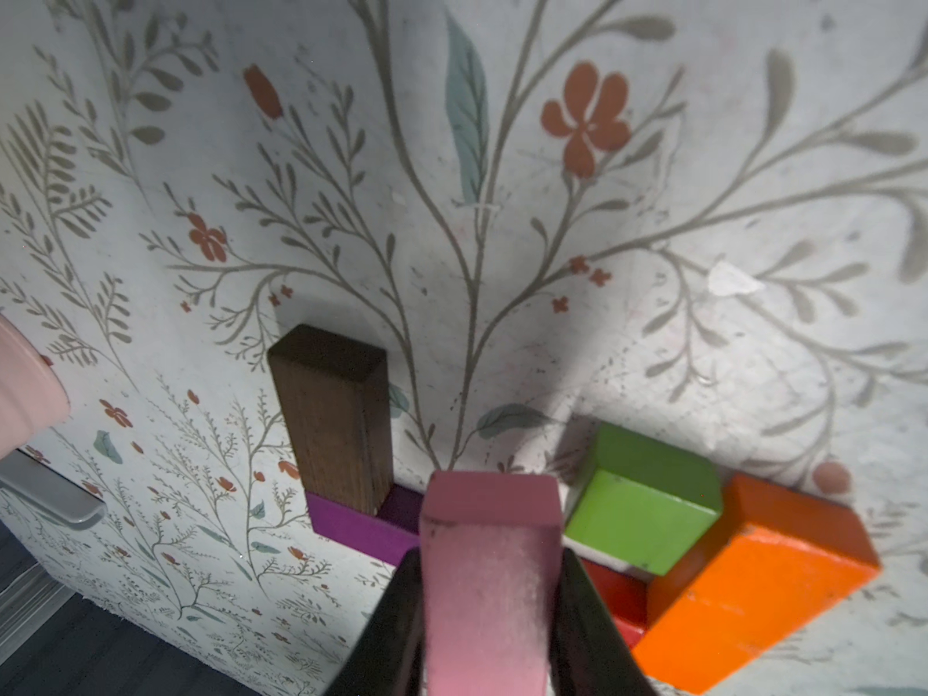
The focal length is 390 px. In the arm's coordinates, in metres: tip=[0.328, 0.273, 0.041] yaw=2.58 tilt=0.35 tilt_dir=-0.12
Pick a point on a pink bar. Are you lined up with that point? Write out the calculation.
Pink bar: pixel (490, 572)
Spot straight below the gripper: (499, 563)
Offset right in the image ~ 0.001 m
Offset up in the image ~ 0.017 m (as if seen from straight overhead; perspective puts the point's pixel below the landing spot)
Image right, in the arm's axes = (cos(yaw), sin(yaw)) = (cos(2.58), sin(2.58)) = (-0.846, 0.533)
Image up, in the arm's axes = (-sin(yaw), cos(yaw)) = (-0.533, -0.846)
Move = offset right * image right + offset up * image up = 0.001 * (-0.846, 0.533) + 0.017 * (-0.533, -0.846) = (-0.010, -0.014) m
Goal = tip + move = (0.328, 0.273) + (-0.010, -0.014) = (0.318, 0.259) m
Distance to move = sqrt((-0.010)**2 + (-0.014)**2) = 0.017 m
Lined up (within 0.02 m)? 0.017 < 0.02, so yes
